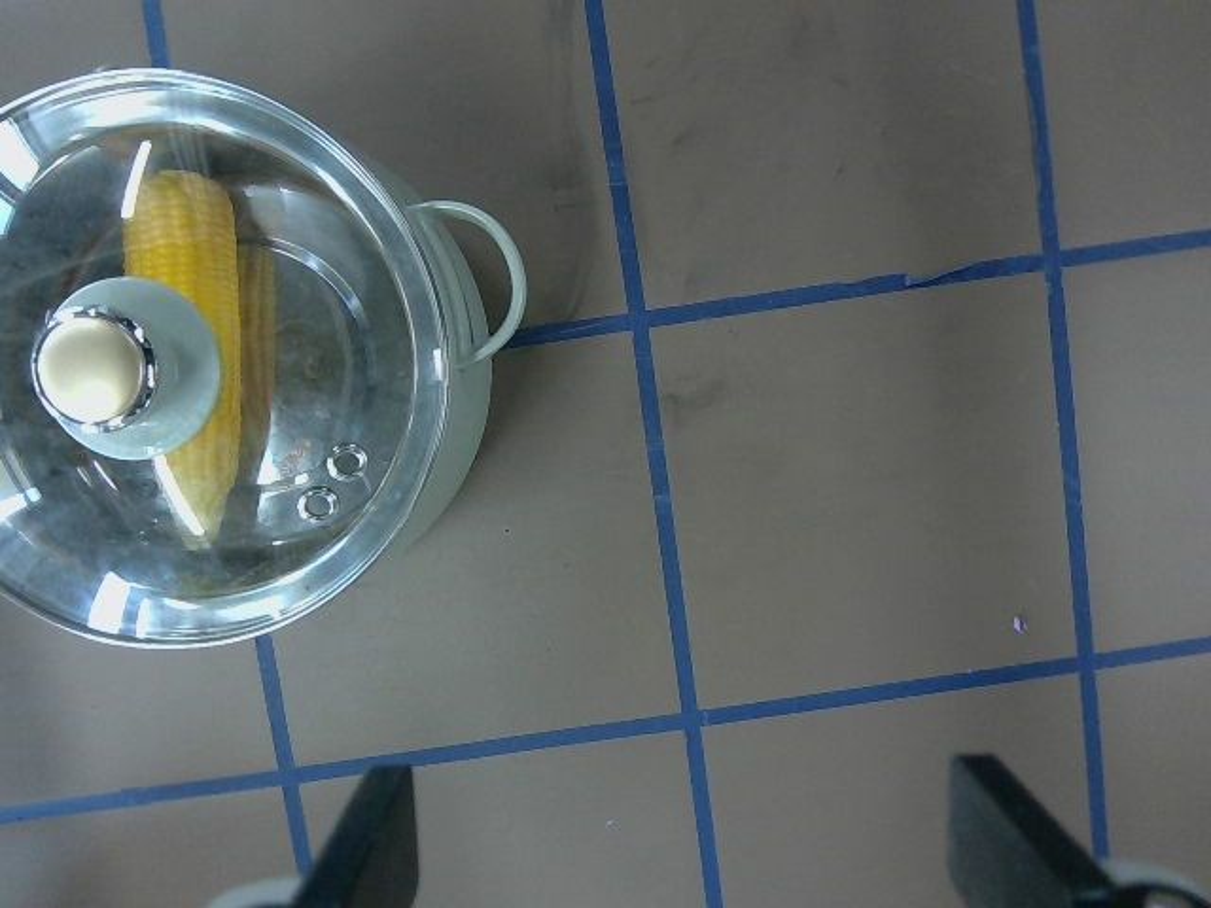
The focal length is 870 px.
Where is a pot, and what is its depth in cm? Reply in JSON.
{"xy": [322, 343], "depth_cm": 41.6}
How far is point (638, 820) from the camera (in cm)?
52.8
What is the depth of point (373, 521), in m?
0.38
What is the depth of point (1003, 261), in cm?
49.4
